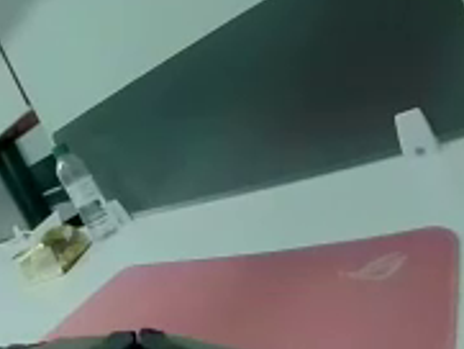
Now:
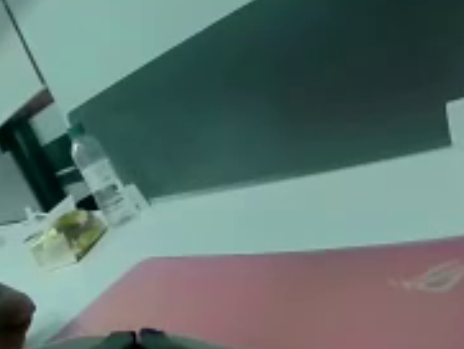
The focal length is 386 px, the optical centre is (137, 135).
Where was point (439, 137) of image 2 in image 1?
[391, 146]
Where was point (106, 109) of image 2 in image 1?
[89, 129]
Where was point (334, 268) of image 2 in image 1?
[295, 265]
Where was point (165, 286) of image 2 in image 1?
[145, 291]
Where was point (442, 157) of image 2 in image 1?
[394, 165]
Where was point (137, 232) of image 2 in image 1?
[120, 244]
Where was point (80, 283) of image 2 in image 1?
[65, 294]
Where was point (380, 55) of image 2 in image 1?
[336, 73]
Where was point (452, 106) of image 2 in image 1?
[400, 117]
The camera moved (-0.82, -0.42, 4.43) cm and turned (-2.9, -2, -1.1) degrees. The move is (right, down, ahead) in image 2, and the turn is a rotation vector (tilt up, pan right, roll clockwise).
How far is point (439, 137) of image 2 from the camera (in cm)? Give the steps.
In image 1: (391, 146)
Lens distortion: too large to triangulate
Depth ≈ 37.6 cm
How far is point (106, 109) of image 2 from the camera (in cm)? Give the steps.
In image 1: (89, 129)
Lens distortion: small
Without the rotation = (89, 129) rotated by (2.9, 2, 1.1) degrees = (103, 109)
Shift in x = 103 − 106 = -3 px, too small to triangulate
Depth ≈ 75.5 cm
